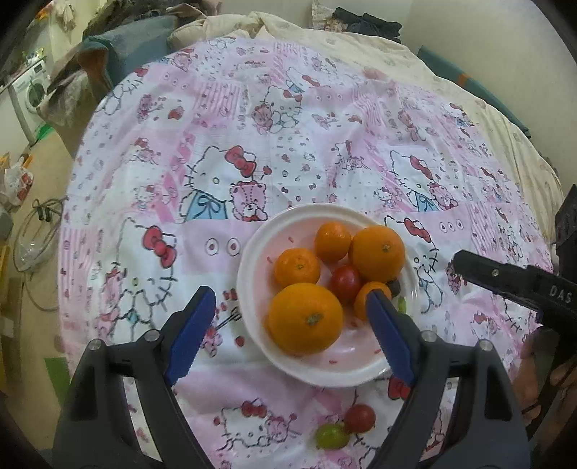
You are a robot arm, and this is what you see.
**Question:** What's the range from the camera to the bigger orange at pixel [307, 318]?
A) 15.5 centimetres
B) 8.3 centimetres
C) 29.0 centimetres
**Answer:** A

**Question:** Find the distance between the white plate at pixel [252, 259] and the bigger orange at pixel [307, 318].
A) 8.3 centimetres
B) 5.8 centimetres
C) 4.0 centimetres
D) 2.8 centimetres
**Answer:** A

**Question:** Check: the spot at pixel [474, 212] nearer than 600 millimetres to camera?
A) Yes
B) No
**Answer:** A

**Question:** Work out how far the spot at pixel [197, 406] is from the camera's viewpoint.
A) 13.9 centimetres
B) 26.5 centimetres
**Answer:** A

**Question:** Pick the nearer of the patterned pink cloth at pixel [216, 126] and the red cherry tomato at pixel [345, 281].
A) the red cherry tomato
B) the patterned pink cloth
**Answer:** A

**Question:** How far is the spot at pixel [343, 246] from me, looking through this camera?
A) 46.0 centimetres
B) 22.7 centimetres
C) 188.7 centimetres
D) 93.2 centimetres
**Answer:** B

